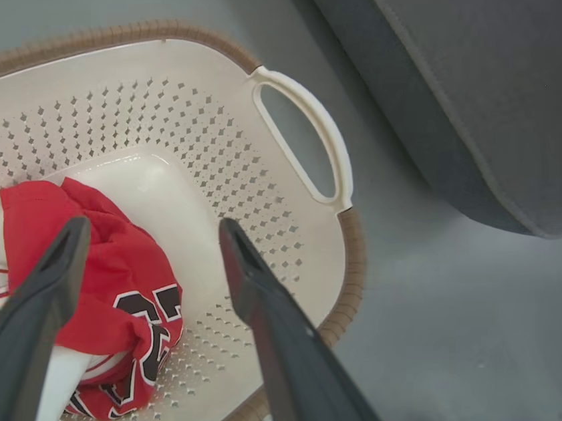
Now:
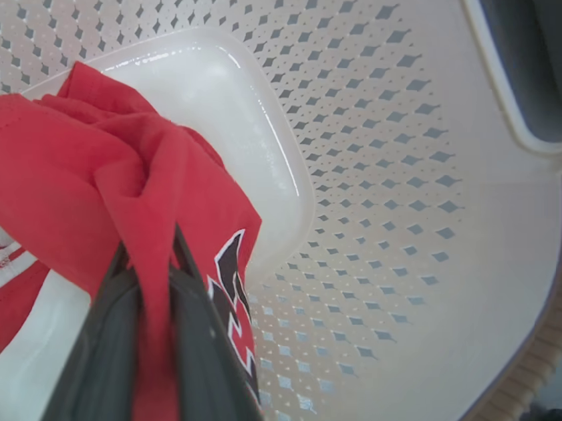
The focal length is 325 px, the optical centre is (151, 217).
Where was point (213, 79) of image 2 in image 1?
[155, 176]
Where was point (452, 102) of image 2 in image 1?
[276, 179]
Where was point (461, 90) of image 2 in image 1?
[278, 172]
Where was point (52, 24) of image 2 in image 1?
[48, 146]
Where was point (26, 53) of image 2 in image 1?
[31, 162]
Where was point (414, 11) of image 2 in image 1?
[245, 133]
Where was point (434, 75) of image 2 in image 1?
[264, 165]
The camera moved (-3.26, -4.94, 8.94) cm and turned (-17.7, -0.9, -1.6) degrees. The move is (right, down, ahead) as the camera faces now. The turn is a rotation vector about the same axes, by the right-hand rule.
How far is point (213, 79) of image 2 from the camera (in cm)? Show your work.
Match in image 1: (155, 176)
Lens distortion: small
Corrected for the turn = (155, 176) rotated by (17.7, 0.9, 1.6) degrees = (164, 66)
Parallax in x = 164 − 213 = -49 px
Pixels from centre = 164 − 151 = 13 px
Depth = (focal length × move right − pixels from centre × move ahead) / parallax = (325 × (-3.26) − 13 × 8.94) / (-49) = (-1059.5 − 116.22) / (-49) = -1175.72 / (-49) = 24.0 cm
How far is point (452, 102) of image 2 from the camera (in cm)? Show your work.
Match in image 1: (276, 179)
Lens distortion: too large to triangulate
Estimated depth ≈ 13.8 cm
